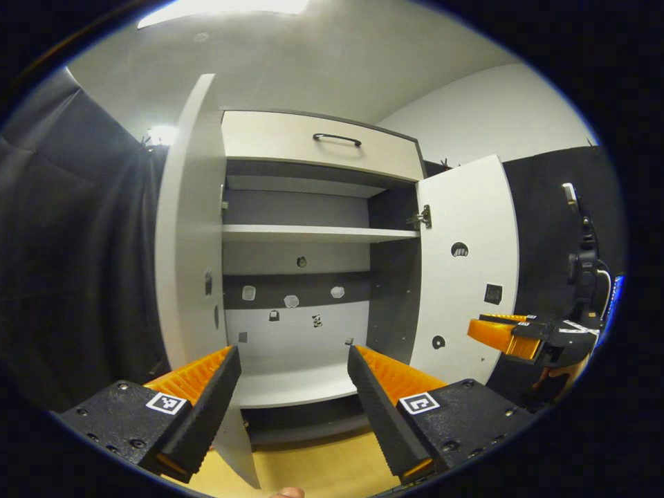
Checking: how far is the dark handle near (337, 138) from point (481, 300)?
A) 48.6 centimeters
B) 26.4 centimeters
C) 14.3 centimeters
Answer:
A
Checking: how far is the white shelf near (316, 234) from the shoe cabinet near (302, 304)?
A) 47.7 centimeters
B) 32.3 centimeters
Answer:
B
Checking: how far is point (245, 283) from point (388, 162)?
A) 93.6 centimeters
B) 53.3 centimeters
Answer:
B
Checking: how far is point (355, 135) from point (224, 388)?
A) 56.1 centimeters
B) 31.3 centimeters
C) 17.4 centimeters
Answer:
A
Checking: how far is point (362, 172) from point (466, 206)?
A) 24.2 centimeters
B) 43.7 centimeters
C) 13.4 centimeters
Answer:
A
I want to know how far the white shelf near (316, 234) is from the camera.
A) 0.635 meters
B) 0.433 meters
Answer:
B
